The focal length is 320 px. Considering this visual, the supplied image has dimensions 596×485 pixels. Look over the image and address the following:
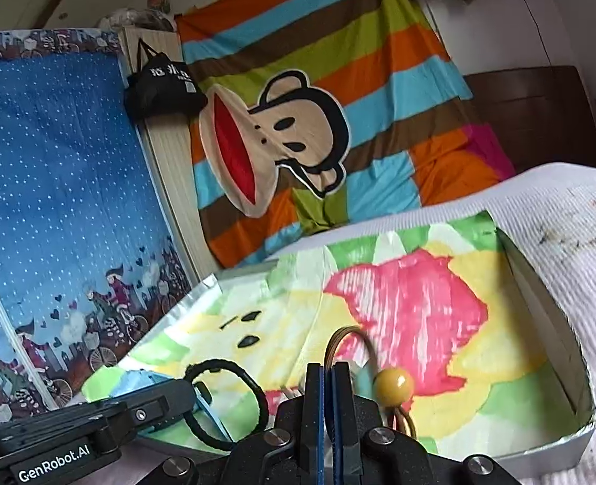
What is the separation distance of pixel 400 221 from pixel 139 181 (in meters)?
1.033

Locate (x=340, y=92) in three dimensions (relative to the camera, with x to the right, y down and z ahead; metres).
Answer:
(0.182, -0.695, 1.363)

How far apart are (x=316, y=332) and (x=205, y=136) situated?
1.359 meters

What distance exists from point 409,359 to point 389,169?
3.556ft

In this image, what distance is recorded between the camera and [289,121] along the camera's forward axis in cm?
142.3

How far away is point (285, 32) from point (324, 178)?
2.680 feet

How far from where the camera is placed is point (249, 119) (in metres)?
1.400

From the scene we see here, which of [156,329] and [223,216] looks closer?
[156,329]

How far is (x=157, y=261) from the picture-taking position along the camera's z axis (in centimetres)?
109.5

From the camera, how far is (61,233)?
0.781 metres

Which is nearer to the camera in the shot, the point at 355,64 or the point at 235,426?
the point at 235,426

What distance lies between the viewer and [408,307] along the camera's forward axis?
0.255 meters

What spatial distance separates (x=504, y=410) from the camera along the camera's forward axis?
12.7 centimetres

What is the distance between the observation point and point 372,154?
4.124ft

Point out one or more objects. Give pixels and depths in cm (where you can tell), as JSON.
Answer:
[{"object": "brown cord bracelet", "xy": [345, 341]}, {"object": "shallow grey tray", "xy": [560, 441], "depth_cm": 7.4}, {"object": "yellow bead", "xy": [393, 384], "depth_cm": 15.0}, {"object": "blue dotted curtain", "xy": [34, 188]}]

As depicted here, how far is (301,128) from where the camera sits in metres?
1.412

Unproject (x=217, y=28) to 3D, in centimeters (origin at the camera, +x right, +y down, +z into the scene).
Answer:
(-44.6, -117.5, 143.9)

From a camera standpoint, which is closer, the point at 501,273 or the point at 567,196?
the point at 501,273
